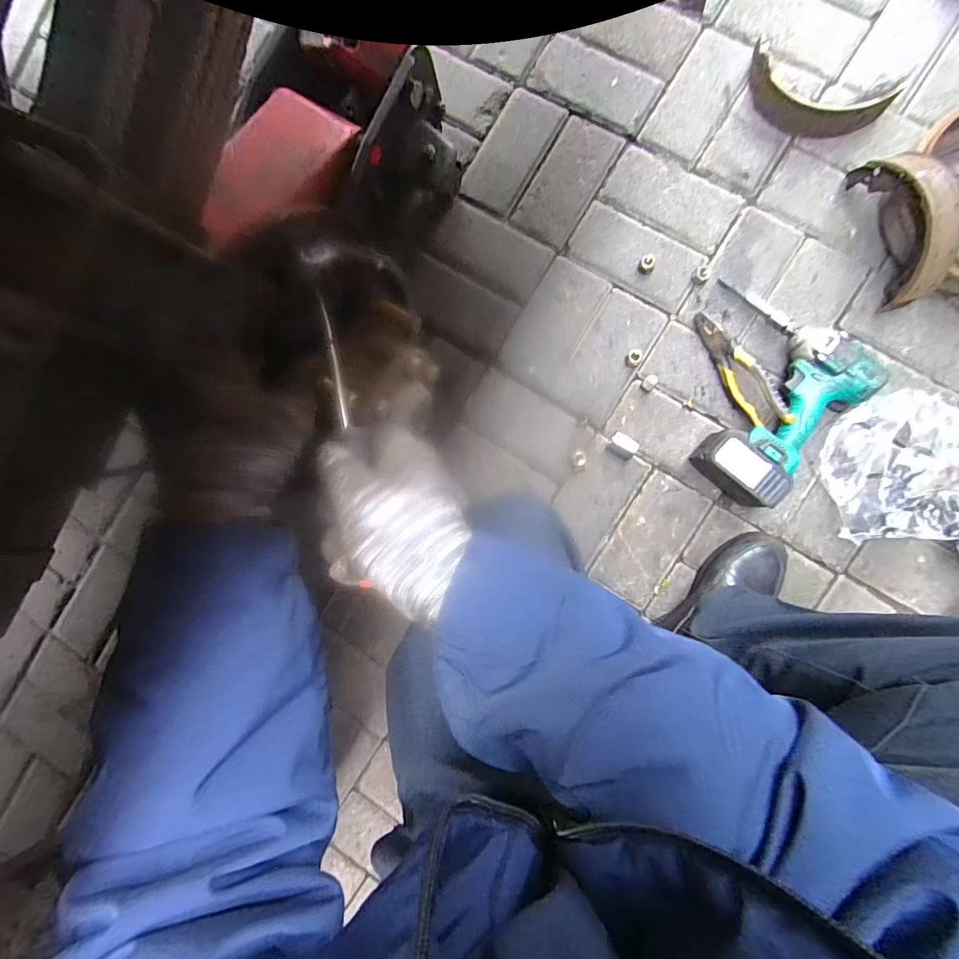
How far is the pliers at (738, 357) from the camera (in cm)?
62.4
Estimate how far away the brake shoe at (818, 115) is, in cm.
61.1
